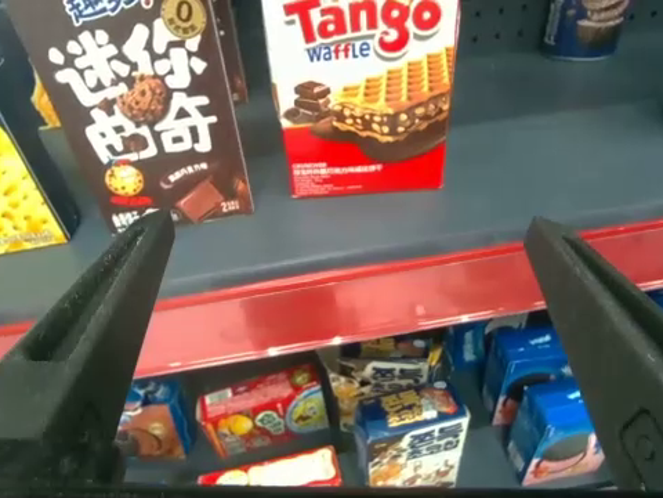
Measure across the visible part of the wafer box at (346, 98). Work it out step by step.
Physical span: about 9.8 cm
Endpoints: (275, 98), (450, 98)
Apparent span = 450 - 275 = 175 px
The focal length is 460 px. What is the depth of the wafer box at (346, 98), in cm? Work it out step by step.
Depth = focal length * physical span / apparent span = 460 * 9.8 / 175 = 25.8 cm
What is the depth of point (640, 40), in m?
0.480
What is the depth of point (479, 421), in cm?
60.6
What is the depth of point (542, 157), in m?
0.314
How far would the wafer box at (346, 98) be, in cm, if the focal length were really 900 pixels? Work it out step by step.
Depth = focal length * physical span / apparent span = 900 * 9.8 / 175 = 50.4 cm
